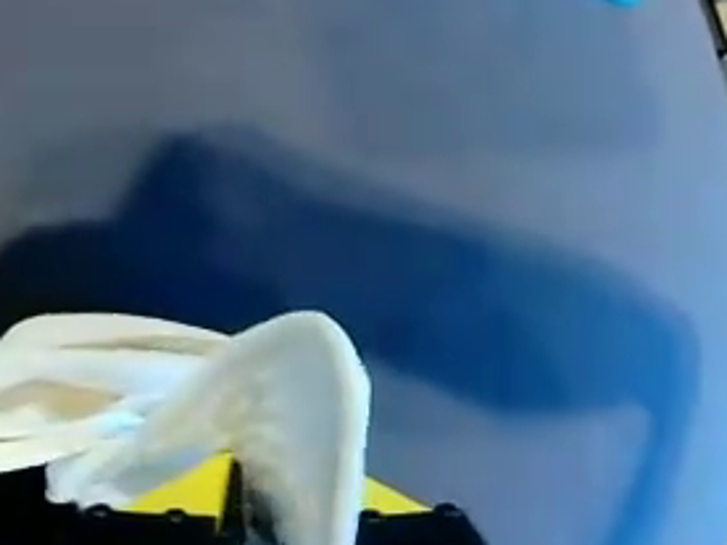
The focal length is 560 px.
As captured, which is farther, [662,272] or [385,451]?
[662,272]

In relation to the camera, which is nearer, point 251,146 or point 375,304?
point 251,146

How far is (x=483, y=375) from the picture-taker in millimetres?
292

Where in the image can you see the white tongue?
[293,396]

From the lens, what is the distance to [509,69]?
0.328m

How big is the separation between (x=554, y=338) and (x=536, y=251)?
0.180 feet

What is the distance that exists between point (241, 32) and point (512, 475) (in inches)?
10.87

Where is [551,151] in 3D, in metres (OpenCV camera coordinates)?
(0.125, -0.077, 0.343)

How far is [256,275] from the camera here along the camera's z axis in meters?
0.223

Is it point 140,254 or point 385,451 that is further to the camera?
point 385,451

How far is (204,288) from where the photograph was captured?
8.25 inches

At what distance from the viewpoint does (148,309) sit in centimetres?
19.7

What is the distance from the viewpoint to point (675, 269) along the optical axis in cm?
44.3

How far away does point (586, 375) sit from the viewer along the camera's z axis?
34.8cm

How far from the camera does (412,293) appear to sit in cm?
26.7

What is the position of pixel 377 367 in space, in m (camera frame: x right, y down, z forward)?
(0.007, 0.043, 0.253)

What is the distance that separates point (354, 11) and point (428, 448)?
0.224 meters

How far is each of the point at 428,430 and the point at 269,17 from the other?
21.2cm
